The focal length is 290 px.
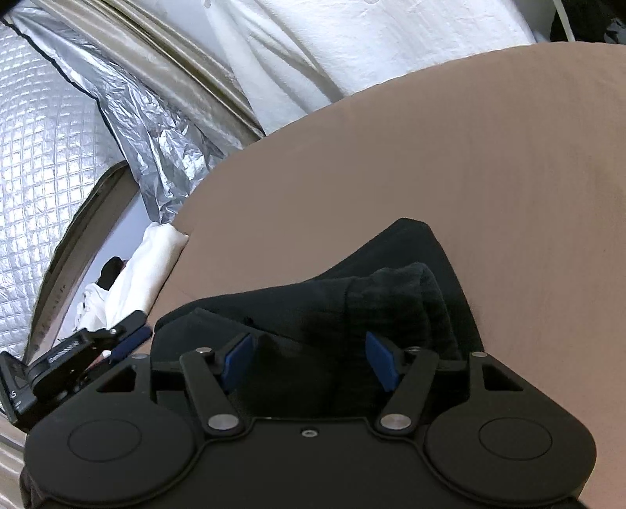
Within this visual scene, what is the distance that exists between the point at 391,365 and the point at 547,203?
6.78 inches

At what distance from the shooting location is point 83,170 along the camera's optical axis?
29.08 inches

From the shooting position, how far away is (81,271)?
2.935 ft

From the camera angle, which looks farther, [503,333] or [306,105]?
[306,105]

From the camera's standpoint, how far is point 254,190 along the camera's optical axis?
19.26 inches

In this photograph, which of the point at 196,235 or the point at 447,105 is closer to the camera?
the point at 447,105

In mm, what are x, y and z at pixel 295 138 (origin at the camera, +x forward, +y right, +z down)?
(510, -24, -257)

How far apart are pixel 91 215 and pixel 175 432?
121.6 centimetres

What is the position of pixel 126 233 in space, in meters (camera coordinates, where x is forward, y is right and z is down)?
(1.021, -0.739, -0.170)

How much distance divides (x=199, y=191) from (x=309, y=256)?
2.102ft

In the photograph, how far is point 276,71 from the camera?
60.8 cm

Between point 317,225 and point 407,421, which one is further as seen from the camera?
point 317,225

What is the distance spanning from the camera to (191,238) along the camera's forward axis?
23.16 inches

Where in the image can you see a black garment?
[376,298]

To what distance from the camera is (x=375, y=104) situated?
38.8 cm

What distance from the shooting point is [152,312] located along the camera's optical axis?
510 millimetres

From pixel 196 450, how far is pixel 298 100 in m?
0.802

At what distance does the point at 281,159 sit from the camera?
493mm
